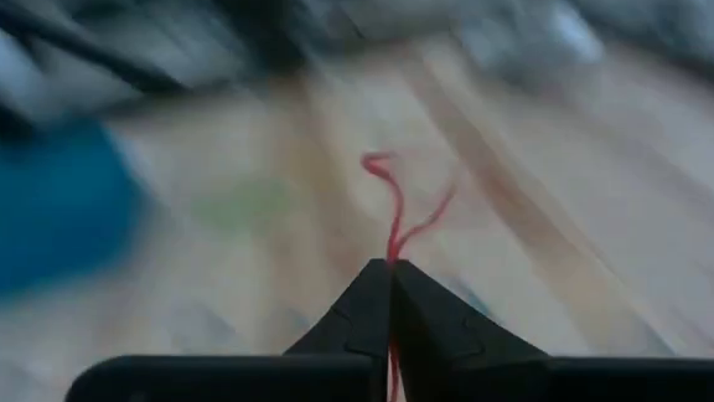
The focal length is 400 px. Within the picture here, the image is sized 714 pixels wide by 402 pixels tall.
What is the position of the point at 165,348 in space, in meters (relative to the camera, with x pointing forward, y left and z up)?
(0.277, 0.134, -0.102)

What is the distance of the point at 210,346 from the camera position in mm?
272

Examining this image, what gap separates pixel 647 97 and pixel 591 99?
0.049 meters

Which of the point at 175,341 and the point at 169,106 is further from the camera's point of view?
the point at 169,106

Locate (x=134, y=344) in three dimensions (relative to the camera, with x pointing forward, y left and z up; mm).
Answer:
(285, 160, -103)

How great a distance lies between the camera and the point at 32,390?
270 millimetres

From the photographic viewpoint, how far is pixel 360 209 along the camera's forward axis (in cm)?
35.3

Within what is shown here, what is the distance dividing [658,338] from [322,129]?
36.3cm

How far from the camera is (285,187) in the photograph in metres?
0.399

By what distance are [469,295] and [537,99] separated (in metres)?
0.270

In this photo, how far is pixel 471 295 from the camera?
26.6 centimetres

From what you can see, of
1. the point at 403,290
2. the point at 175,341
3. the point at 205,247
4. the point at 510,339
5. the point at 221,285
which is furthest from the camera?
the point at 205,247

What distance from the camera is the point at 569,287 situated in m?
0.258

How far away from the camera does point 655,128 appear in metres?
0.362

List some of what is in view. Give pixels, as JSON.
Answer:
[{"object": "red band", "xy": [394, 236]}]

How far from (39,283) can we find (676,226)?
18.45 inches

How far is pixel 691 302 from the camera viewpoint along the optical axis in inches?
9.26

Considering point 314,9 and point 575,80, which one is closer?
point 575,80
